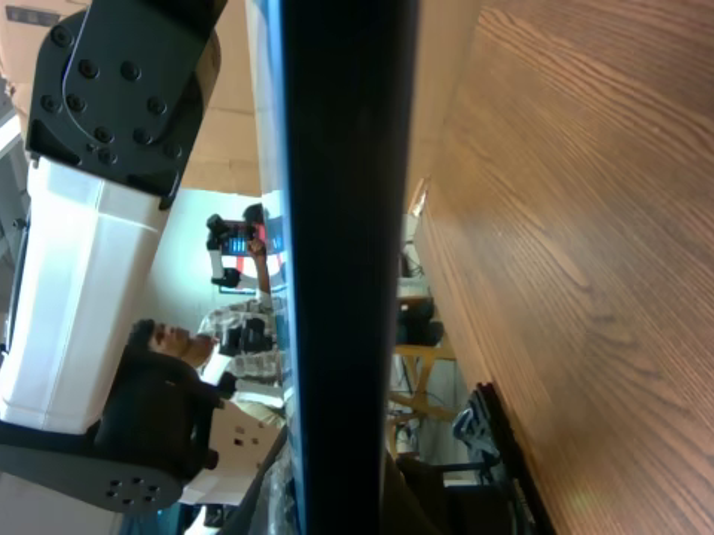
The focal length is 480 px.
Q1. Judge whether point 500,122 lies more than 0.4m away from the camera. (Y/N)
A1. Y

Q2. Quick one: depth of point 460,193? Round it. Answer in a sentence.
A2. It's about 0.76m away.

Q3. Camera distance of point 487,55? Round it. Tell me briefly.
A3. Looks like 0.70m.

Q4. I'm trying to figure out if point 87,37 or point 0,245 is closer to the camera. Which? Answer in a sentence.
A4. Point 87,37 is nearer.

